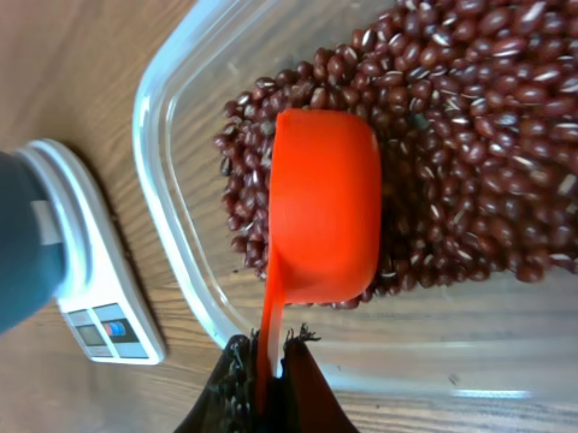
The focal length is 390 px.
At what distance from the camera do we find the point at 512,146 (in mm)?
111

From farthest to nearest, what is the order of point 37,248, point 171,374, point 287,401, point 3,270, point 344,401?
point 171,374 > point 37,248 > point 3,270 > point 344,401 > point 287,401

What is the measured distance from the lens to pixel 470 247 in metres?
0.12

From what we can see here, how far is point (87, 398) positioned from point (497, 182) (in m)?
0.57

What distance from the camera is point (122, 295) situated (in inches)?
12.23

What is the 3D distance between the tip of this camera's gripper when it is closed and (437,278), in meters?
0.06

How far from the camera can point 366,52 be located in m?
0.13

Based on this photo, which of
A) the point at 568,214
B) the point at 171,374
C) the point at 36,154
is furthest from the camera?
the point at 171,374

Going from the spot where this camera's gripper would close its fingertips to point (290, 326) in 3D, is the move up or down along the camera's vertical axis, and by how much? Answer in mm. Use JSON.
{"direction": "down", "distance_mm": 30}

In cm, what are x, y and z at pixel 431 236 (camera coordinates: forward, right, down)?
(12.9, 4.7, 0.6)

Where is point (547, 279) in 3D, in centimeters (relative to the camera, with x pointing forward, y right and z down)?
(13.9, 9.1, 2.2)

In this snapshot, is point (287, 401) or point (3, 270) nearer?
point (287, 401)

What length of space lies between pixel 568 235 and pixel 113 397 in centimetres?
48.8

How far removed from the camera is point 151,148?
0.14 m

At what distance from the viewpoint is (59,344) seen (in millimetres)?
525

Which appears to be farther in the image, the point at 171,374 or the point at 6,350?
the point at 6,350

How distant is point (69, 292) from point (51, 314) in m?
0.22

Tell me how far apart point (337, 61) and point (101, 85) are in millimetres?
223

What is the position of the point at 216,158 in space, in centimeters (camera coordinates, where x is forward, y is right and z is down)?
(22.9, -4.3, -3.4)

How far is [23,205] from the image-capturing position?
280 millimetres

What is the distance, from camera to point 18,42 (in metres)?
0.35

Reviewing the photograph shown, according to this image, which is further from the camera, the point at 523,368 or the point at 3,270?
the point at 3,270

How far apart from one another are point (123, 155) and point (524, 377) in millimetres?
280

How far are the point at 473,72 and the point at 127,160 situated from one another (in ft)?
0.82

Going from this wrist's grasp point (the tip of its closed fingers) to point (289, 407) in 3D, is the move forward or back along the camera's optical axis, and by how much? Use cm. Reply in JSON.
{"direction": "back", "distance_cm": 3.1}

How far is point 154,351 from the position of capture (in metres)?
0.32

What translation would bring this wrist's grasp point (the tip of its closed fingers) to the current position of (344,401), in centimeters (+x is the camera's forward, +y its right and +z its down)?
(12.3, 3.4, 6.9)
